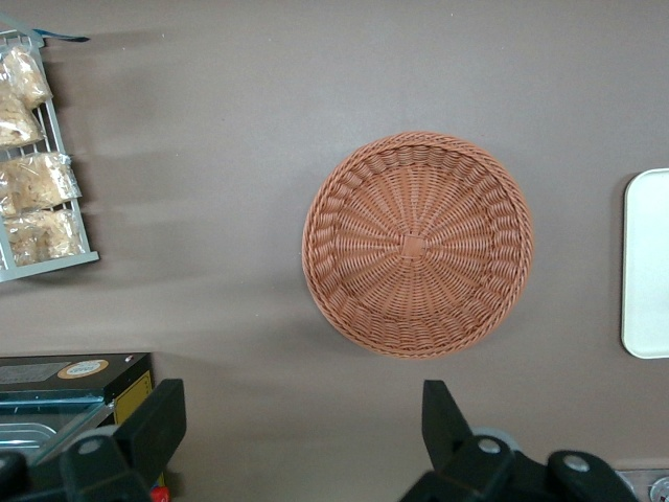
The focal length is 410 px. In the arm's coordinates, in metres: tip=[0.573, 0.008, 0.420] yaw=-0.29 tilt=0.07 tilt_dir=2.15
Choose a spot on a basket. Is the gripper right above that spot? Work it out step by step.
Basket: pixel (418, 243)
Spot straight below the gripper: (343, 259)
Error right in the picture ≈ 0.104 m
Error up in the picture ≈ 0.022 m
Picture right, in the arm's axes = (cos(yaw), sin(yaw)) = (cos(-0.29), sin(-0.29)) = (0.958, -0.286)
Picture up, in the arm's axes = (-sin(yaw), cos(yaw)) = (0.286, 0.958)
Move = error right * picture right + error up * picture up = 0.104 * (0.958, -0.286) + 0.022 * (0.286, 0.958) = (0.106, -0.009) m
Goal = tip + move = (0.573, 0.008) + (0.106, -0.009) = (0.679, -0.001) m
Distance to move = sqrt(0.106^2 + (-0.009)^2) = 0.106 m
Lined up (within 0.02 m)? 0.106 >= 0.02, so no
